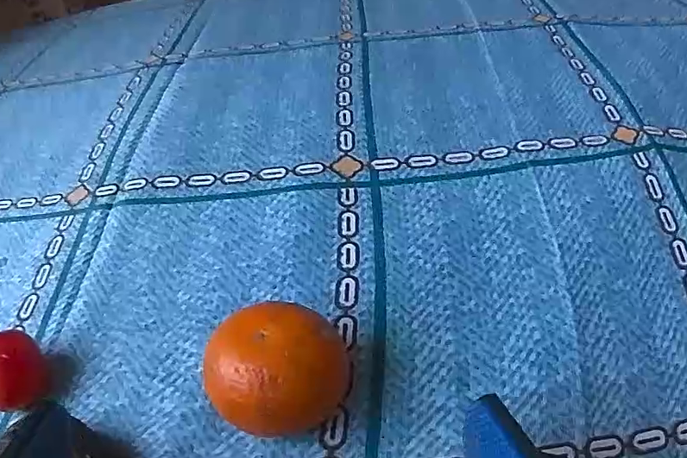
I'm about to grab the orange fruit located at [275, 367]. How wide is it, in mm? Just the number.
40
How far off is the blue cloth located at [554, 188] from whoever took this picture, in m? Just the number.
0.187
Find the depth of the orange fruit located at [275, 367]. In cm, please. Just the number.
13.4
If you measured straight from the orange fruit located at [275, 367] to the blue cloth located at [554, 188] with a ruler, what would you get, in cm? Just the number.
13.4
